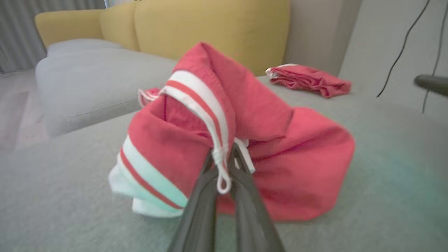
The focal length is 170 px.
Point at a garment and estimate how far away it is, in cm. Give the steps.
Pixel: (299, 77)
Opposite edges: (267, 69), (349, 90)
Size in the image = sqrt((349 - 267)**2 + (90 - 69)**2) = 85 px
Real size ~ 20.3 cm
Distance from the camera = focal length * real size / size in the image = 170 * 20.3 / 85 = 40.6 cm
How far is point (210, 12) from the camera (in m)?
0.669
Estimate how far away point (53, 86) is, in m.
0.522
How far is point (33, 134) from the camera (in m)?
0.909
